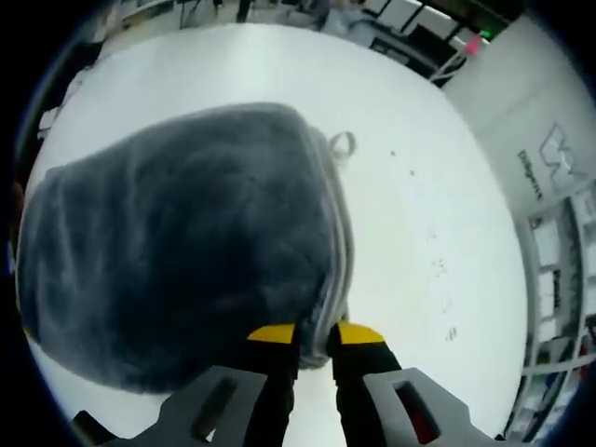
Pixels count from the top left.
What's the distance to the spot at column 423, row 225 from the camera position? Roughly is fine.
Around 0.19 metres.
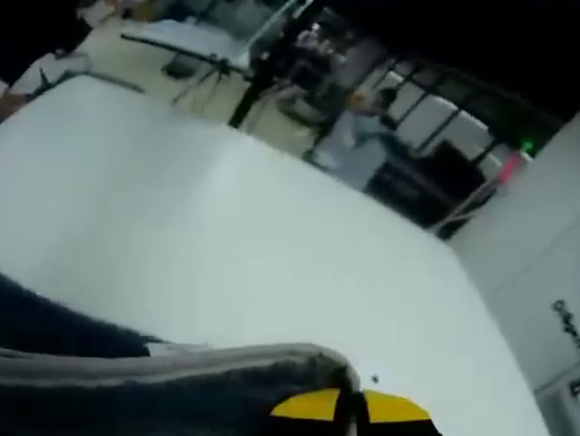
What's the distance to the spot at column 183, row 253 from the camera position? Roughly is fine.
Around 0.26 metres.
